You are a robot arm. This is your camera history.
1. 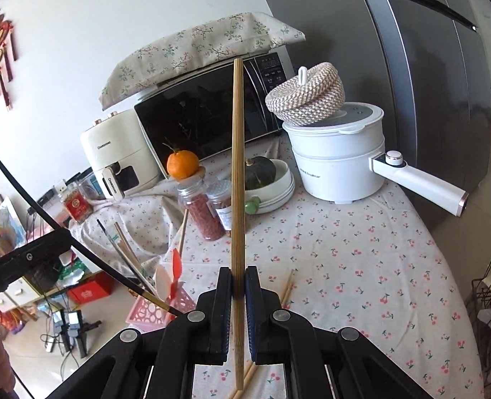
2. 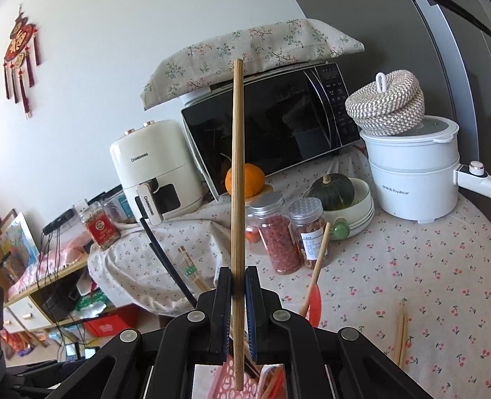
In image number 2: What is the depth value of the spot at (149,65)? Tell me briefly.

0.690 m.

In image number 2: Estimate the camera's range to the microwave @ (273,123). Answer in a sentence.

It's 0.534 m away.

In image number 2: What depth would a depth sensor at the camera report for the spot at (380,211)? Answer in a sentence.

I'd say 0.440 m.

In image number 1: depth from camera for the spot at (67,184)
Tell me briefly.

Depth: 0.766 m.

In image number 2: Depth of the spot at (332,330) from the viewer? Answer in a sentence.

The depth is 0.248 m.

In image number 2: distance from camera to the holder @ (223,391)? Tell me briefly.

Looks like 0.144 m.

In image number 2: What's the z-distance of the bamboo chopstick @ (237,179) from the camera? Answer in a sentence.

It's about 0.128 m away.

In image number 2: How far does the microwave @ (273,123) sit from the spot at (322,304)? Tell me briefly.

Around 0.429 m.

